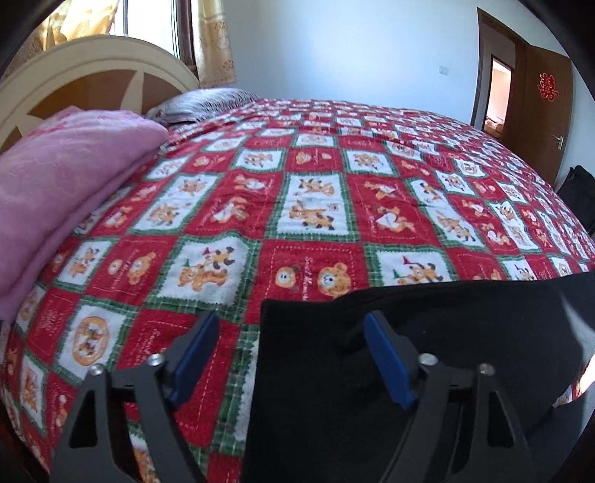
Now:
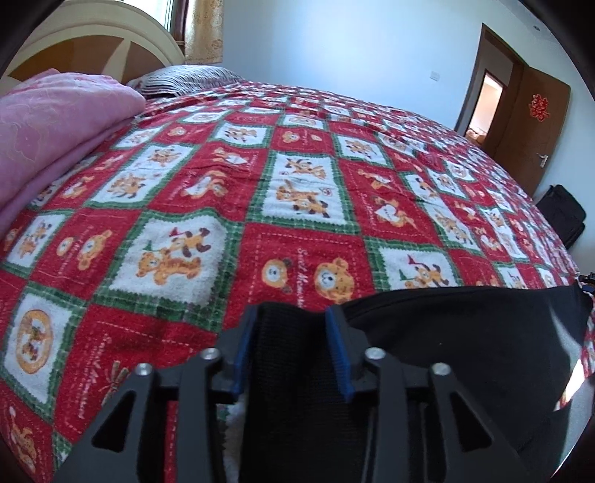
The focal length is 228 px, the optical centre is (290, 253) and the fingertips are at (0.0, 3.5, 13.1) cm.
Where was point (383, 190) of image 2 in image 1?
[386, 199]
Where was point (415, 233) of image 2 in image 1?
[413, 236]
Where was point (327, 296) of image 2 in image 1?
[327, 293]
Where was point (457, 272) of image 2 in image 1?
[452, 268]
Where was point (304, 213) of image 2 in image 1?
[312, 227]
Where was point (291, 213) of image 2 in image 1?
[301, 229]
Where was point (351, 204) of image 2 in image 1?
[354, 215]
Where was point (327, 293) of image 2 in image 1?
[327, 291]
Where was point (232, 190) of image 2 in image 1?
[252, 214]
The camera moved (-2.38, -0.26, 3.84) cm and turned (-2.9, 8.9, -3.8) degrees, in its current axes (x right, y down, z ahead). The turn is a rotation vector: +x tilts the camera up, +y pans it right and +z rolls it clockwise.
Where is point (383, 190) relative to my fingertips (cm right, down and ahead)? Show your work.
Same point in image 1: (386, 199)
Lens distortion: small
Without the rotation = (386, 199) rotated by (2.9, -8.9, 3.8) degrees = (351, 195)
Parallax in x = 351 - 383 = -32 px
Pixels from centre = 351 - 290 = 61 px
Depth = (focal length · move right - pixels from centre · move ahead) / parallax = (228 · (-2.38) - 61 · 3.84) / (-32) = (-542.64 - 234.24) / (-32) = -776.88 / (-32) = 24.3 cm
Right of the camera ≈ 10.8 cm
Down from the camera ≈ -7.3 cm
From the fingertips = (right, down, depth) - fingertips = (10.8, -7.3, 24.3) - (0.0, 3.5, 13.1) = (10.8, -10.8, 11.2) cm
Would closing now pinch that exact spot? no
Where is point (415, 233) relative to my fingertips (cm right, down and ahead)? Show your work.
Same point in image 1: (413, 236)
Lens distortion: large, but it mostly cancels out here
Without the rotation = (413, 236) rotated by (2.9, -8.9, 3.8) degrees = (372, 232)
Parallax in x = 372 - 415 = -43 px
Pixels from centre = 372 - 290 = 82 px
Depth = (focal length · move right - pixels from centre · move ahead) / parallax = (228 · (-2.38) - 82 · 3.84) / (-43) = (-542.64 - 314.88) / (-43) = -857.52 / (-43) = 19.9 cm
Right of the camera ≈ 12.2 cm
Down from the camera ≈ -1.9 cm
From the fingertips = (right, down, depth) - fingertips = (12.2, -1.9, 19.9) - (0.0, 3.5, 13.1) = (12.2, -5.4, 6.8) cm
Would closing now pinch that exact spot? no
